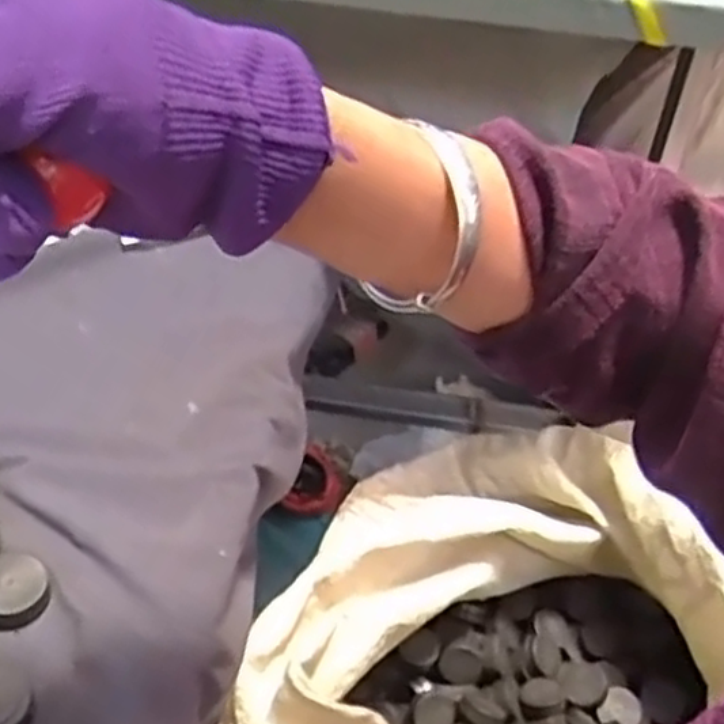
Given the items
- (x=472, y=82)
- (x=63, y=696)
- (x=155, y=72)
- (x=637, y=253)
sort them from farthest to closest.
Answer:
(x=472, y=82)
(x=63, y=696)
(x=637, y=253)
(x=155, y=72)

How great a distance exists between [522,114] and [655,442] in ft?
1.555

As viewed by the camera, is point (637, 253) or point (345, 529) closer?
point (637, 253)

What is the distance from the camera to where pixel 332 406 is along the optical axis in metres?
1.001

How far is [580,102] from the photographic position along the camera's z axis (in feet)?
2.411

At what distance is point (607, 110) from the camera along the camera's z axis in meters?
1.009

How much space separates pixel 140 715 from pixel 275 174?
10.30 inches

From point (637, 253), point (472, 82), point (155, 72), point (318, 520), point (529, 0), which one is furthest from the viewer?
point (318, 520)

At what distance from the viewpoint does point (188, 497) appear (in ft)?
1.578

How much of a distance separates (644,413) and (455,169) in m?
0.126

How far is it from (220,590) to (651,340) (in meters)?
0.240

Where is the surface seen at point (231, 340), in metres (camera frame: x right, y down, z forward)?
(-0.082, -0.014, 0.577)

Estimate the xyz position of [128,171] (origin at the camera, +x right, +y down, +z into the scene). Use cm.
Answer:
(-5.7, -4.6, 22.2)

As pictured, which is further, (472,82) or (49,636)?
(472,82)

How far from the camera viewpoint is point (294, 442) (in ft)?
1.871

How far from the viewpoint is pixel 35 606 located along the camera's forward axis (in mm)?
424

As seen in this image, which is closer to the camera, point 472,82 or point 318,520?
point 472,82

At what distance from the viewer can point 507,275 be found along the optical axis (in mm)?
308

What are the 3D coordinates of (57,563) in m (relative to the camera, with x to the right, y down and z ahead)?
(-0.148, 0.097, 0.446)

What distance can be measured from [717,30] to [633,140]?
51.1 centimetres

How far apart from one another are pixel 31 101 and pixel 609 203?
193 mm

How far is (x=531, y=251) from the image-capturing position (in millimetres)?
303

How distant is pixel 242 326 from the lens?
58.0cm
